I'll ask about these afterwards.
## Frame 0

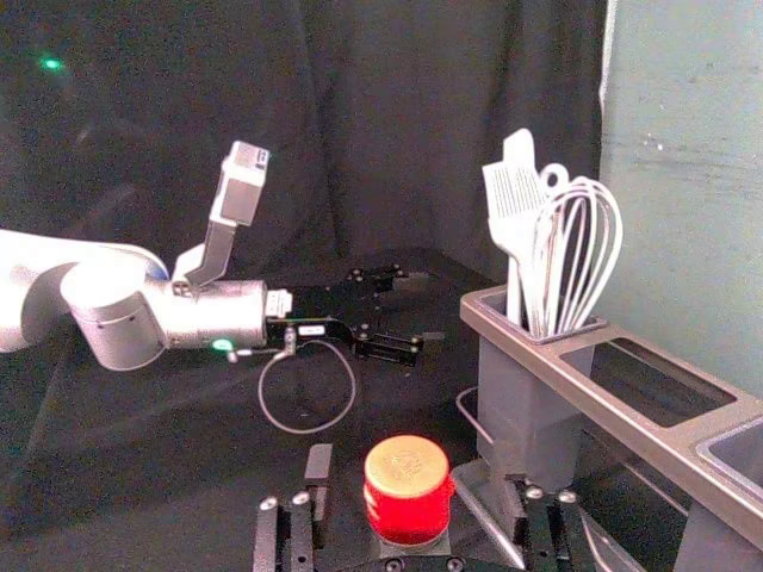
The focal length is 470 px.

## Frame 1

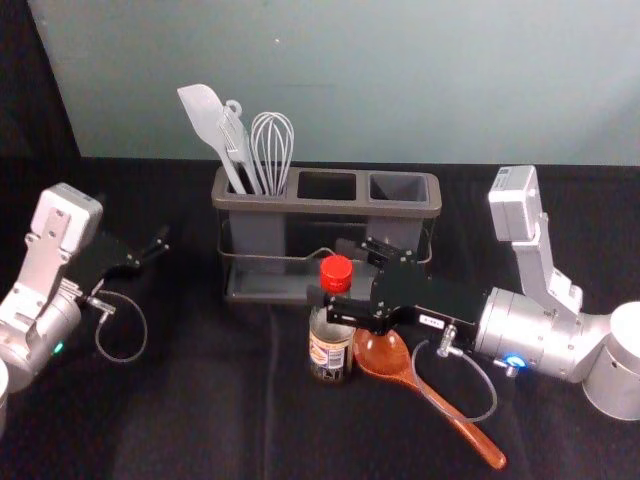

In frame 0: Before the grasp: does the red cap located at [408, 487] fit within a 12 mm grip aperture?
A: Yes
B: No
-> B
